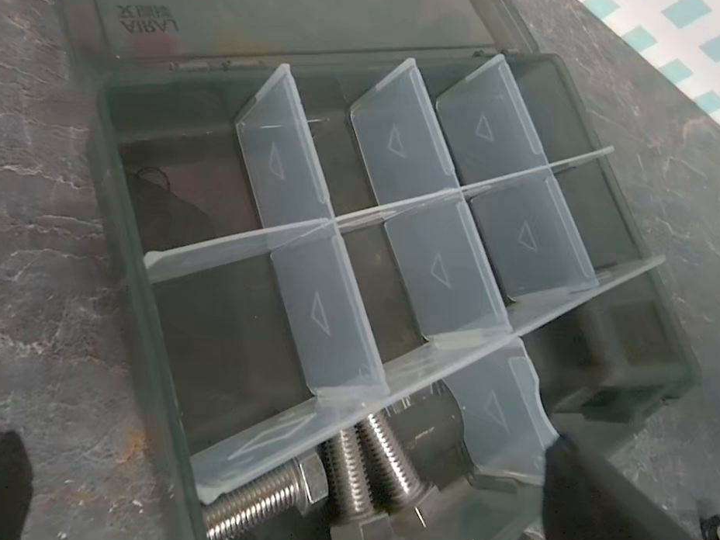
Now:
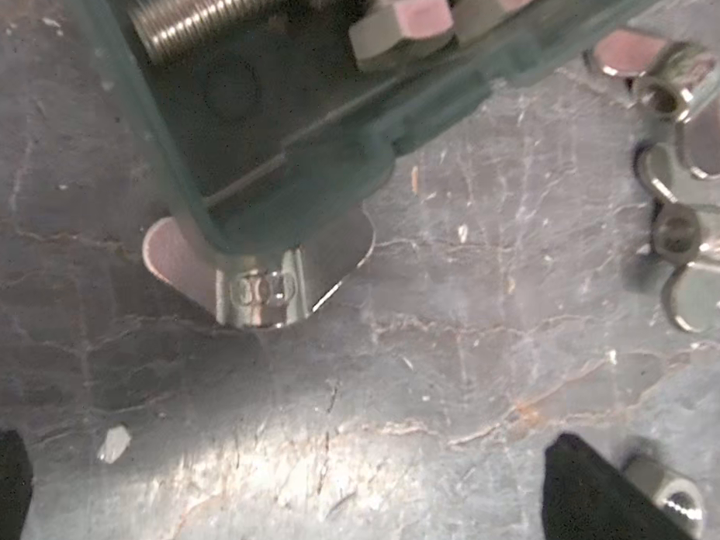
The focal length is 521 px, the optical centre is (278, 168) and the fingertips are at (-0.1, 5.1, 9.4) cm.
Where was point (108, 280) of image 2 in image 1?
out of view
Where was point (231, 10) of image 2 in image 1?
[254, 516]
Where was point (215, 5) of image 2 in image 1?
[245, 512]
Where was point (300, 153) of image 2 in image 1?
out of view
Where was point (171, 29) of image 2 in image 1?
[219, 527]
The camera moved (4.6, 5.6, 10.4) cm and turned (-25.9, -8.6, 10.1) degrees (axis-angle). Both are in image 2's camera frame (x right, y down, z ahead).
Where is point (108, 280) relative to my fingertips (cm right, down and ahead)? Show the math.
Match in image 1: out of view, so can't triangulate
Depth: about 12.4 cm
Right of the camera: about -4.1 cm
Down from the camera: about 2.5 cm
From the fingertips = (right, down, depth) - fingertips = (-4.1, 2.5, 12.4) - (-0.1, 5.1, 9.4) = (-4.0, -2.6, 3.0) cm
Between the fingers? no
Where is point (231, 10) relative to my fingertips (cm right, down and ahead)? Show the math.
Match in image 1: (254, 516)
Lens distortion: small, but non-square pixels can throw off triangulation
Depth: about 11.7 cm
Right of the camera: about -1.1 cm
Down from the camera: about -3.3 cm
From the fingertips = (right, down, depth) - fingertips = (-1.1, -3.3, 11.7) - (-0.1, 5.1, 9.4) = (-1.0, -8.4, 2.3) cm
Between the fingers? no
